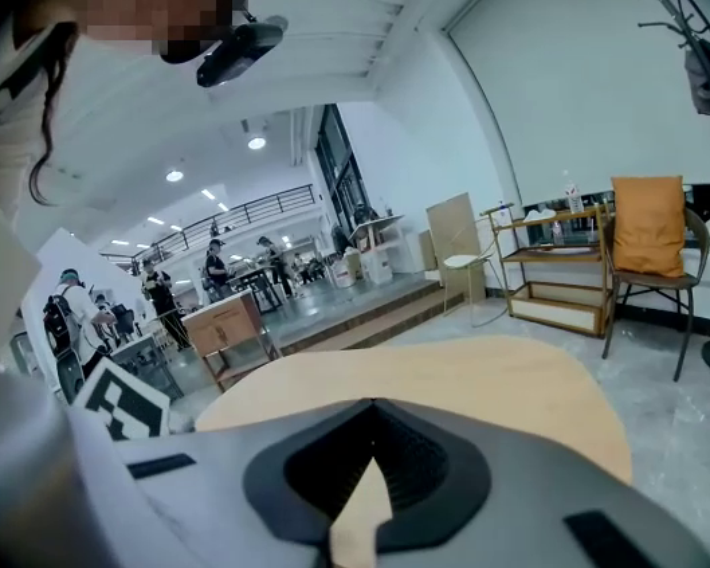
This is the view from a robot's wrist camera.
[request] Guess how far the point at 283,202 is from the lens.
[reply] Around 4.68 m
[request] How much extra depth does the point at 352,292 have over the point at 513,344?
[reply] Around 2.31 m
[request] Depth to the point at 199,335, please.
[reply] Around 1.51 m
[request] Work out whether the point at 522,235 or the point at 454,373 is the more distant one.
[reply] The point at 522,235
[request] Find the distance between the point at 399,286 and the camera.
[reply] Around 2.34 m
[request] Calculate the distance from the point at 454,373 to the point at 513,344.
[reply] Around 0.16 m
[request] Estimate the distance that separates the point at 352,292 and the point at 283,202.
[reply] Around 3.35 m
